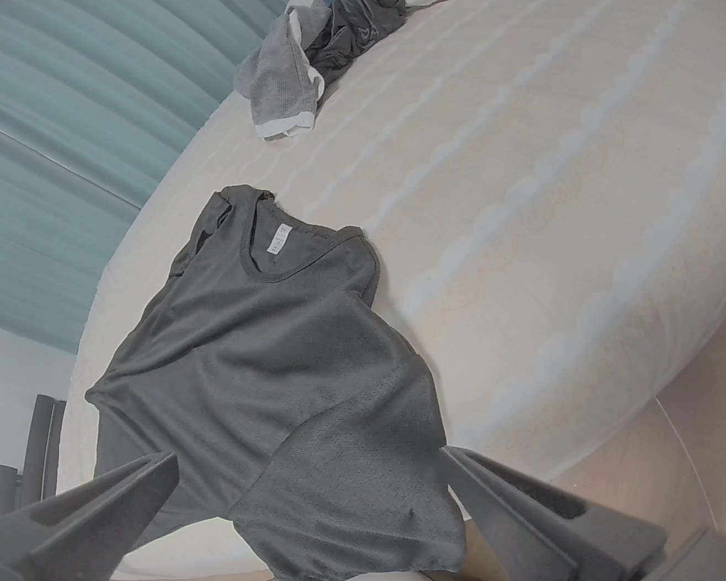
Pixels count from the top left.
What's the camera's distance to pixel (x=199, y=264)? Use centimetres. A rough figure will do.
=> Maybe 35 cm.
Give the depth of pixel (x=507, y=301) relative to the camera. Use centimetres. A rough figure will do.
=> Somewhere near 15 cm.
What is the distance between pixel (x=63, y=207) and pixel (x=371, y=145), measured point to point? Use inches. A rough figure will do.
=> About 78 in apart.
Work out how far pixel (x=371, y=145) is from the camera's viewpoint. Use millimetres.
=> Close to 269 mm.
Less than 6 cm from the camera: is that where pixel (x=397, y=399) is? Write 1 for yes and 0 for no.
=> 0
